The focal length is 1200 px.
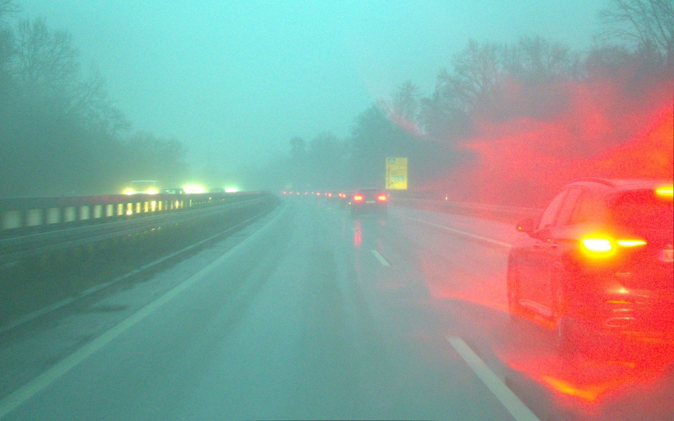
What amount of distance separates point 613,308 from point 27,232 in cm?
1090

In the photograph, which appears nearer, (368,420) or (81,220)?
(368,420)

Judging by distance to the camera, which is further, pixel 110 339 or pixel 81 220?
pixel 81 220

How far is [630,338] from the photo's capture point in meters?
8.92

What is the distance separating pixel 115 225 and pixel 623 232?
16779 mm

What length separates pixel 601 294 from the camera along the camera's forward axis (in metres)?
8.99

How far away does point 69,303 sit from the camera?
50.7 feet

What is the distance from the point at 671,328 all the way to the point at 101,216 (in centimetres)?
1578

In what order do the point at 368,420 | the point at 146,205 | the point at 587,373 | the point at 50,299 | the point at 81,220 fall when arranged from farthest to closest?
the point at 146,205, the point at 81,220, the point at 50,299, the point at 587,373, the point at 368,420

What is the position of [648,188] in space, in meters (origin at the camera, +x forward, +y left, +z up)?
(9.14, -2.38, 0.13)

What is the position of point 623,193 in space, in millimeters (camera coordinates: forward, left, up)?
(9054, -2177, 93)

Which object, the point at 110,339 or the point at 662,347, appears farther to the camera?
the point at 110,339

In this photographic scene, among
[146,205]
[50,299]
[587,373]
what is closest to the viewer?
[587,373]

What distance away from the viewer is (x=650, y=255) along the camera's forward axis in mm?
9006

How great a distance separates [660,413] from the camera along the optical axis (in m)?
8.62

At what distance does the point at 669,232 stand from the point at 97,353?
5.25 metres

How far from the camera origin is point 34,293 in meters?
15.5

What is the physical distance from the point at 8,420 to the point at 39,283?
864 cm

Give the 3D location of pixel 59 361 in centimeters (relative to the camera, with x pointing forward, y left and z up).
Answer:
(1062, 243, -137)

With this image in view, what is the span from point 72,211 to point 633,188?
1318 cm

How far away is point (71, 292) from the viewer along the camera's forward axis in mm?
15710

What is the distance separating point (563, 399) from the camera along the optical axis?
353 inches

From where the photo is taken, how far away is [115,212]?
2427cm
